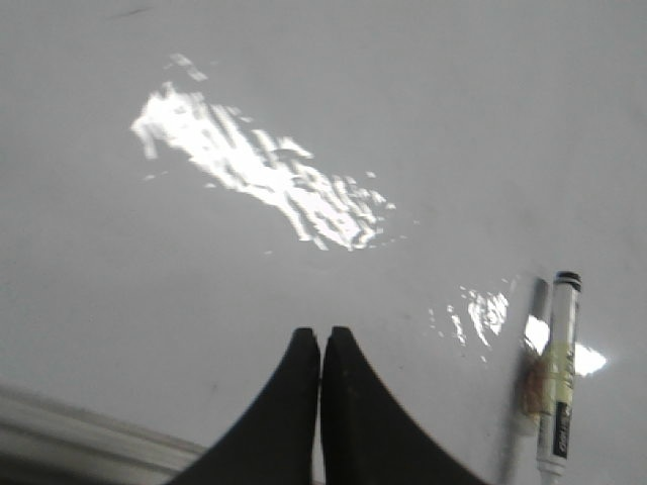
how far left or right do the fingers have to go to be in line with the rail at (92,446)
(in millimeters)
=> left 77 mm
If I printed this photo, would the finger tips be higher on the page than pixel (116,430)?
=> yes
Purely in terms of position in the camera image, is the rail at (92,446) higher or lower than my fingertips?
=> lower
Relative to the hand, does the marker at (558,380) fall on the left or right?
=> right
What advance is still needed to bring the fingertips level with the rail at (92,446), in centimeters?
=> 3.5 cm
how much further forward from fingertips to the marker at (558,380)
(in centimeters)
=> 13.3 cm
